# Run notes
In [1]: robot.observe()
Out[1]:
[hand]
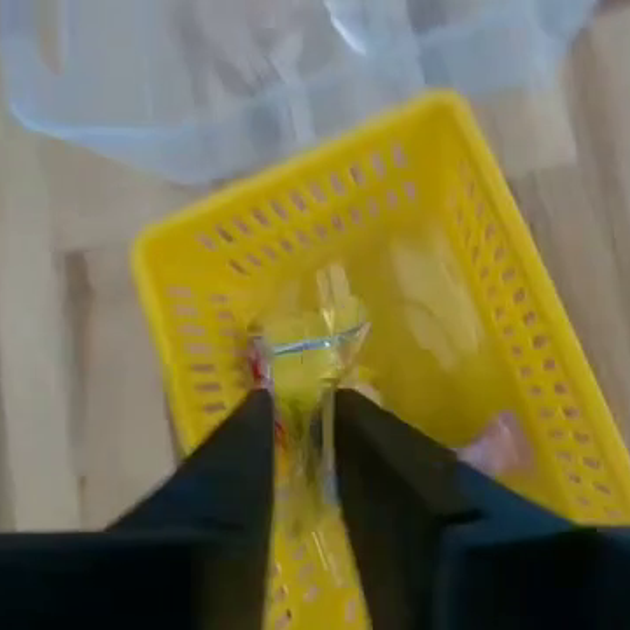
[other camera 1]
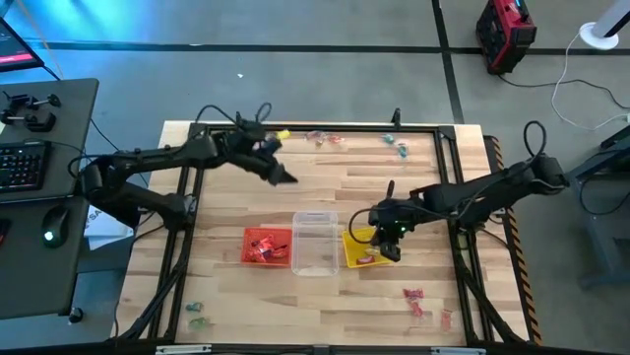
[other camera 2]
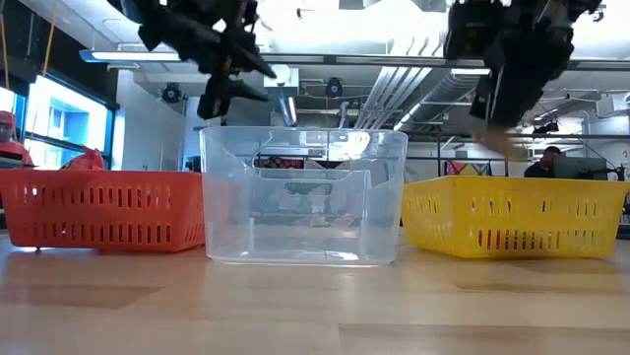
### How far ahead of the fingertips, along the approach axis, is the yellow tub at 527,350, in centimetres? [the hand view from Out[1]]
Approx. 5.7 centimetres.

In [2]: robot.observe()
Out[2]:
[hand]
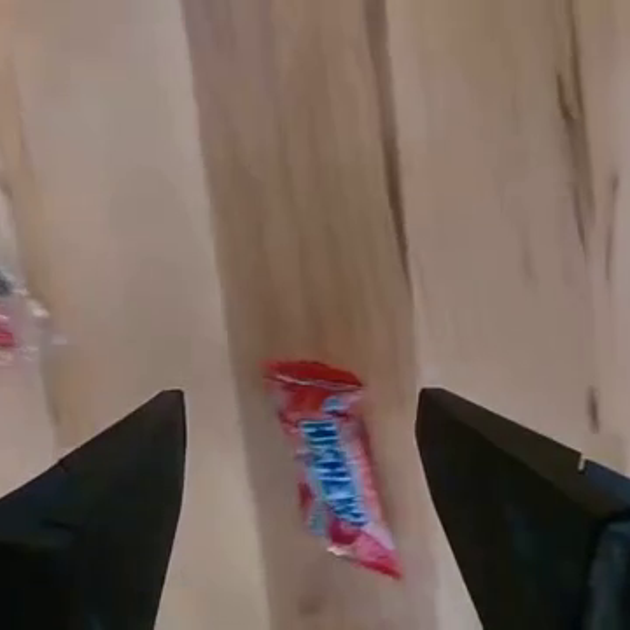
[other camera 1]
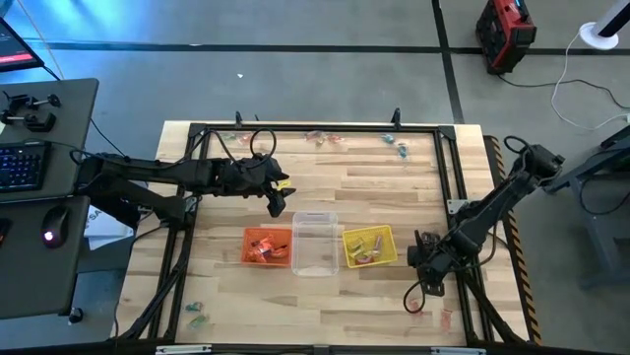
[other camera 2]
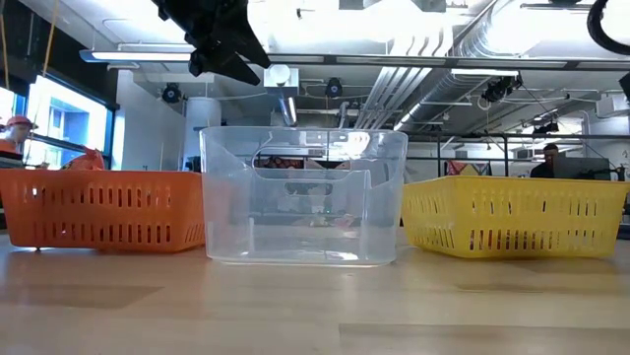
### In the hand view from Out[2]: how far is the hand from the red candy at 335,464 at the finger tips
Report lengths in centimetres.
Approx. 3.7 centimetres.

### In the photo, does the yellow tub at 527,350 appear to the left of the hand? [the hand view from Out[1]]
No.

